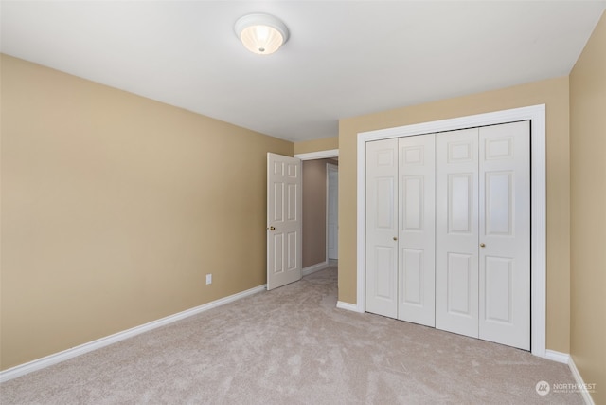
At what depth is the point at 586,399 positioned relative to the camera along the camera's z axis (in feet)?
5.80

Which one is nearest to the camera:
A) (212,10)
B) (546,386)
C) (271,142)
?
(212,10)

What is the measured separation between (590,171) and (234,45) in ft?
8.02

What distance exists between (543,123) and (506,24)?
114cm

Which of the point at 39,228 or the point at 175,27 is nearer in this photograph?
the point at 175,27

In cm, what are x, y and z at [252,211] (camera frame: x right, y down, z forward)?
(-74, 14, 407)

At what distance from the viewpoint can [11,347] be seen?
6.61 ft

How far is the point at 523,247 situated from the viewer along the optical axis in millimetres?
2428

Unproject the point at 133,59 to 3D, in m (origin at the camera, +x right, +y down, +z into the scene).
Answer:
(-1.26, -1.07, 2.07)

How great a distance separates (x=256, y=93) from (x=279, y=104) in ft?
1.19

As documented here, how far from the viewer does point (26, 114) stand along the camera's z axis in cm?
209

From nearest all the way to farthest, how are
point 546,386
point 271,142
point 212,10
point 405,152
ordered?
point 212,10 < point 546,386 < point 405,152 < point 271,142

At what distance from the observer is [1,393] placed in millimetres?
1858

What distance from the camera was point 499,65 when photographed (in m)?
2.14

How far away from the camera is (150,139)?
9.41 ft

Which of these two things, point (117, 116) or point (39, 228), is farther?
point (117, 116)

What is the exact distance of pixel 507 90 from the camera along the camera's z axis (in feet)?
8.25

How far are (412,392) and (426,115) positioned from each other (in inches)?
98.3

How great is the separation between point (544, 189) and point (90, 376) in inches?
152

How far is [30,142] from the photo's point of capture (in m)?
2.11

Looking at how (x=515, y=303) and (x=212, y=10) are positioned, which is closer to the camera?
(x=212, y=10)

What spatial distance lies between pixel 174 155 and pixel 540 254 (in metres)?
3.64

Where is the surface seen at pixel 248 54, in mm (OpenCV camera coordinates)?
(-389, -1055, 1980)
